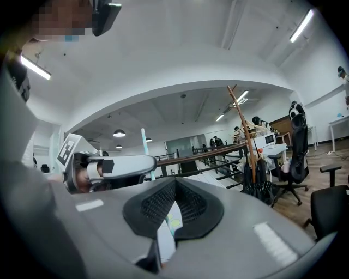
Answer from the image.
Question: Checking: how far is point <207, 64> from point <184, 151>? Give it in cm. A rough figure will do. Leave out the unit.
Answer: 490

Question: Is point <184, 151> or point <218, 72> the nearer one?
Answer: point <218, 72>

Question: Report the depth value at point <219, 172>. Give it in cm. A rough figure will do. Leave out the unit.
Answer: 245

